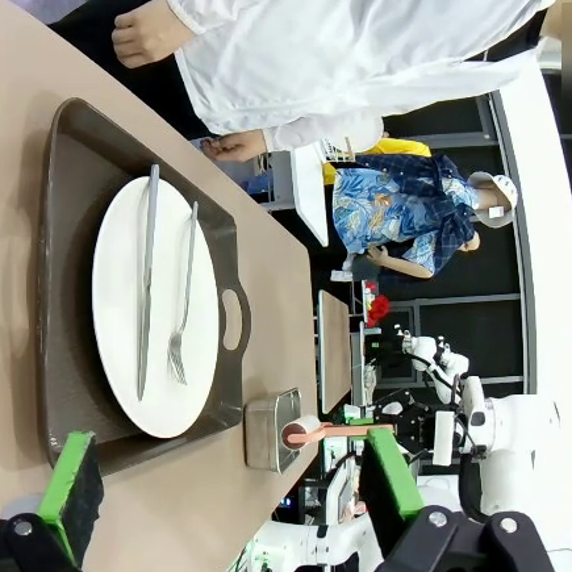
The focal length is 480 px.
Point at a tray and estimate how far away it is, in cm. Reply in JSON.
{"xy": [92, 158], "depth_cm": 39.6}
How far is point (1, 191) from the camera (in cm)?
29.6
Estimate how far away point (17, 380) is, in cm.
30.4
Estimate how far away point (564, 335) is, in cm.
367.6
